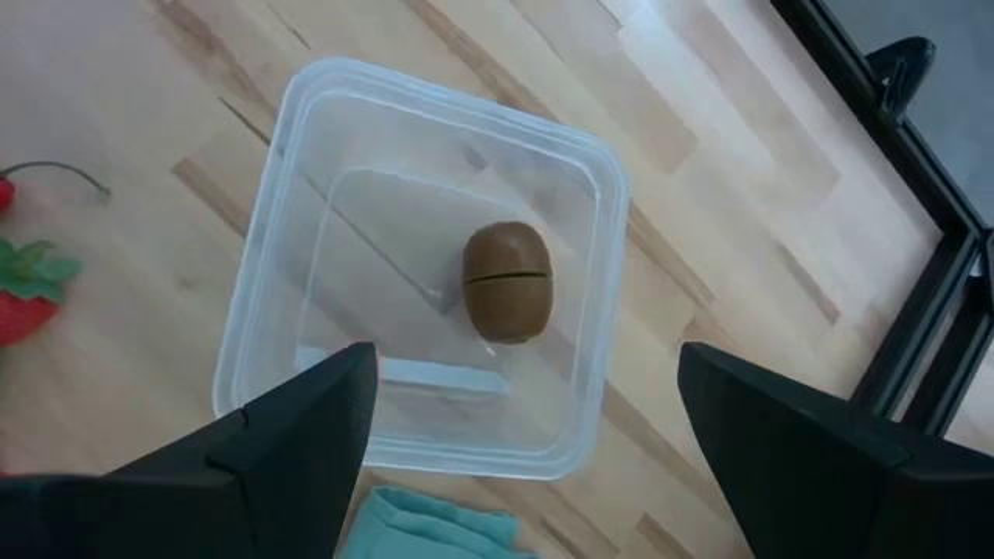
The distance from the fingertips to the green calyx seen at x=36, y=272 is 0.250 meters.
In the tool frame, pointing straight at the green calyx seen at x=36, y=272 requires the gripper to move down.
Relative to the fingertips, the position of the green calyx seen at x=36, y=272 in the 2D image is higher.
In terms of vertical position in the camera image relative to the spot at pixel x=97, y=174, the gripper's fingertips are further down.
